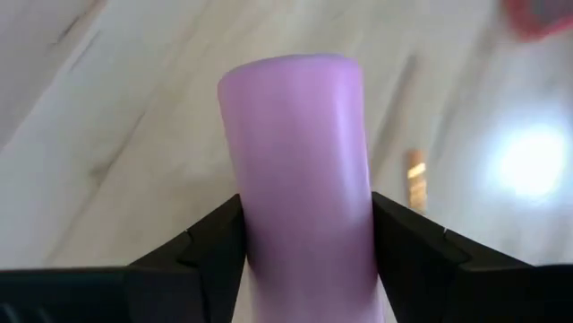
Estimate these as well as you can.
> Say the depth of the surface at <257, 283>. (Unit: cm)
9.3 cm
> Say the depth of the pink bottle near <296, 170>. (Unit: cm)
8.4 cm
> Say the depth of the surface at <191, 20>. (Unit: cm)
17.2 cm
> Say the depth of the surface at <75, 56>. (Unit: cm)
15.5 cm
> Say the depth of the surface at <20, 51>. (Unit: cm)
14.8 cm
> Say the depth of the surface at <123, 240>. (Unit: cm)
15.1 cm
